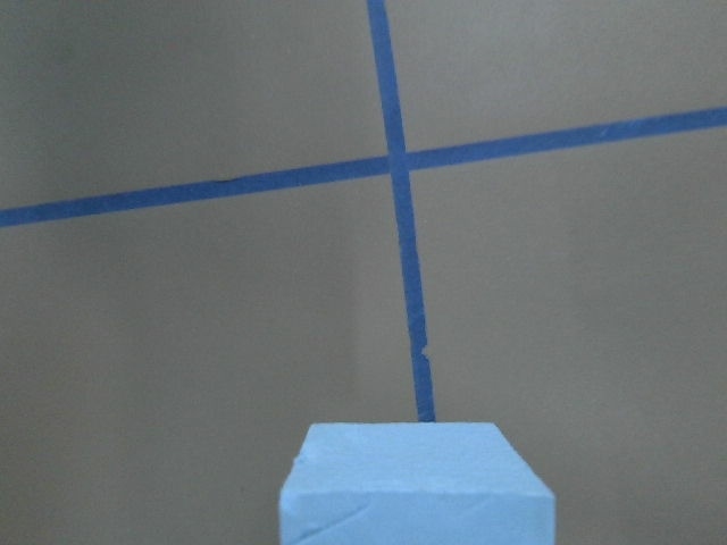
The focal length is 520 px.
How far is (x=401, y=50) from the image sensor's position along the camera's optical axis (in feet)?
0.973

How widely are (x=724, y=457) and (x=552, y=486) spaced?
3.81 inches

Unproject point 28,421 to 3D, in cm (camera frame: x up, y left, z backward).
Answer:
(-8.9, 19.7, -30.7)

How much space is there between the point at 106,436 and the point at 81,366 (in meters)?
0.043

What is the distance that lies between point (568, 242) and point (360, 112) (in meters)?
0.136

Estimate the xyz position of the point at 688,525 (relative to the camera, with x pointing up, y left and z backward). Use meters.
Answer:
(-0.141, -0.179, -0.287)

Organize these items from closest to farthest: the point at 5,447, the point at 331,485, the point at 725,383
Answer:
the point at 331,485
the point at 725,383
the point at 5,447

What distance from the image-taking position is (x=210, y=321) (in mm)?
301

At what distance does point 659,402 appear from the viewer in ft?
0.944

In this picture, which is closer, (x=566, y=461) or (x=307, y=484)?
(x=307, y=484)

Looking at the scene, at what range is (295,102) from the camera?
29.9 cm

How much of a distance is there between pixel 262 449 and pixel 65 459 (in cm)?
11.7

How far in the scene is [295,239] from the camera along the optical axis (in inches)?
11.72

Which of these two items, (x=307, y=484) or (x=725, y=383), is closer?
(x=307, y=484)

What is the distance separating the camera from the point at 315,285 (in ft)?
0.975

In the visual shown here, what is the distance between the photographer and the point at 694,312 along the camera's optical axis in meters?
0.288

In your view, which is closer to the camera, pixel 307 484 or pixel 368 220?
pixel 307 484

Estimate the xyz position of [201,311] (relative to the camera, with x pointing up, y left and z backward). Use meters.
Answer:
(-0.024, 0.093, -0.302)

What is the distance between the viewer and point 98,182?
0.305 meters

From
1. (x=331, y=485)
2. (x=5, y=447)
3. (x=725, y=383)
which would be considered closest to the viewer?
(x=331, y=485)

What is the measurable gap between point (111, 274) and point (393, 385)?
0.175m

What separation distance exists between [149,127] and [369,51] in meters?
0.135

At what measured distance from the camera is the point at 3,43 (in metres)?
0.310
